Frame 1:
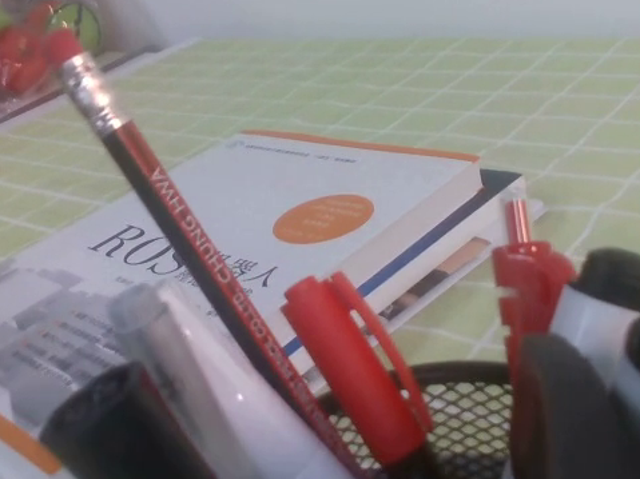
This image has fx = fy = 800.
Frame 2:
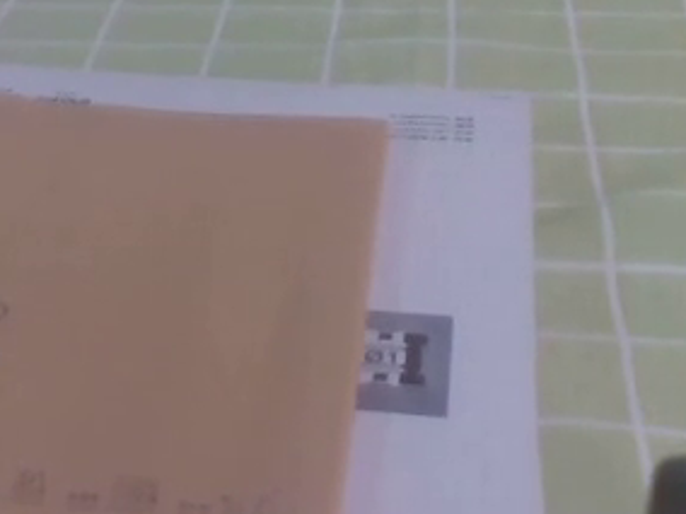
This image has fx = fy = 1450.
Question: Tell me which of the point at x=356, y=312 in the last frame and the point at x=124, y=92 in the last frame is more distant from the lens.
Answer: the point at x=124, y=92 in the last frame

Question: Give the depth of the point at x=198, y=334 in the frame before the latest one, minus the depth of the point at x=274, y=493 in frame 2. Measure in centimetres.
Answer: -16.6 cm

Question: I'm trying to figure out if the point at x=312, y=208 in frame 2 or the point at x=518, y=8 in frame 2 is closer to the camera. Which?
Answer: the point at x=312, y=208 in frame 2

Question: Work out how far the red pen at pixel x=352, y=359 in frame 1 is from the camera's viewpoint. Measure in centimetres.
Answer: 16.3 cm

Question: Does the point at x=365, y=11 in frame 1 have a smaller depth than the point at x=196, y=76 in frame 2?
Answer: no

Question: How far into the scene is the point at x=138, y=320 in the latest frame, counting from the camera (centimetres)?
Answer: 35.8 cm

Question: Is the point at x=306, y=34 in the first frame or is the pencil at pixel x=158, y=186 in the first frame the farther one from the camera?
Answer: the point at x=306, y=34 in the first frame

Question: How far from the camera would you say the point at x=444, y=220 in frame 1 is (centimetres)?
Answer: 40.6 cm

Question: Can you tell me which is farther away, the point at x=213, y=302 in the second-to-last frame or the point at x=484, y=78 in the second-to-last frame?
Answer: the point at x=484, y=78 in the second-to-last frame

